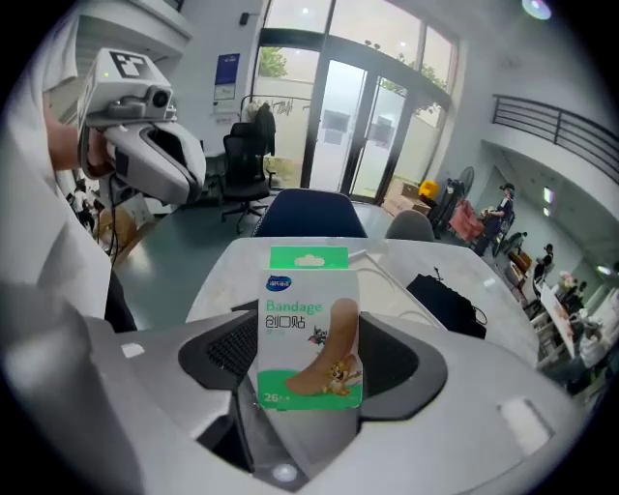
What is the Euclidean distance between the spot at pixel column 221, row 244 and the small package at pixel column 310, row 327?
about 1.70 m

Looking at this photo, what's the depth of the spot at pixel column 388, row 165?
about 2.32 m

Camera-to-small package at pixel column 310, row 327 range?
about 0.08 m

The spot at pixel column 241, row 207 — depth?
about 1.91 m

